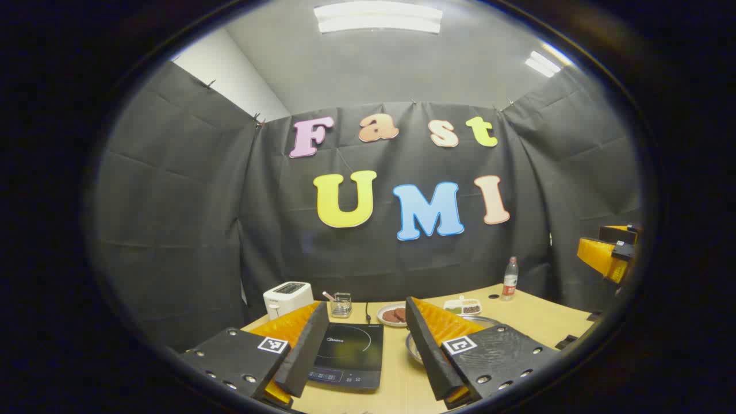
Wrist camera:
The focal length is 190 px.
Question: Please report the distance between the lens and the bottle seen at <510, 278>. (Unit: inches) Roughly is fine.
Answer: 23 inches

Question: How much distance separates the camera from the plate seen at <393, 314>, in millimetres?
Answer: 669 millimetres

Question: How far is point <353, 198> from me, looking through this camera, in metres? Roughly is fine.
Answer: 1.02 metres

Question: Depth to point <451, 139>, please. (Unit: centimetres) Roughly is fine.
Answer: 106 centimetres

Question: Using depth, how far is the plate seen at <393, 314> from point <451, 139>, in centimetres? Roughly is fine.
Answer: 121 centimetres

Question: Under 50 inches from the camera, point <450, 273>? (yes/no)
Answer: yes

